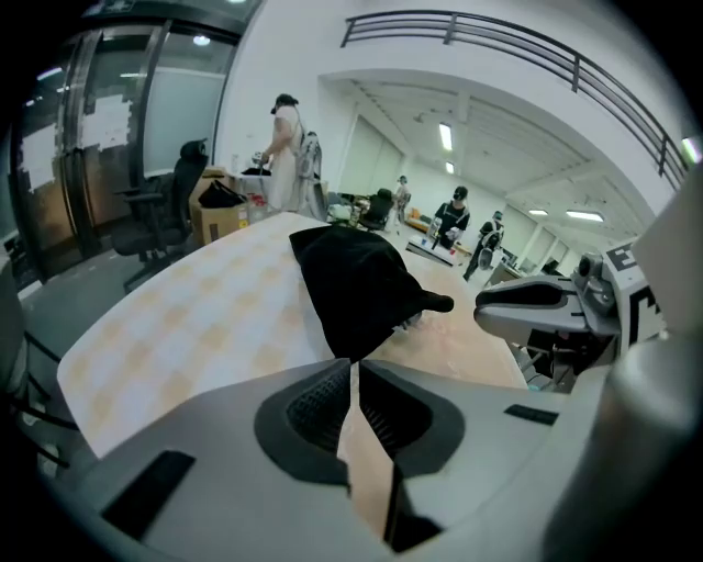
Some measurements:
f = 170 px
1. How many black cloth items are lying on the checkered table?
One
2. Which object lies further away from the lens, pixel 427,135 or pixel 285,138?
pixel 427,135
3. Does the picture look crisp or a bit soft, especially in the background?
A bit soft and blurry, especially in the background.
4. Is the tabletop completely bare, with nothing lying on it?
No, a black cloth is on it.
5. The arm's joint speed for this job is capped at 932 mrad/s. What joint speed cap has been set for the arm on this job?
932 mrad/s
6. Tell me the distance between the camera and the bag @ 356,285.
8.2 inches
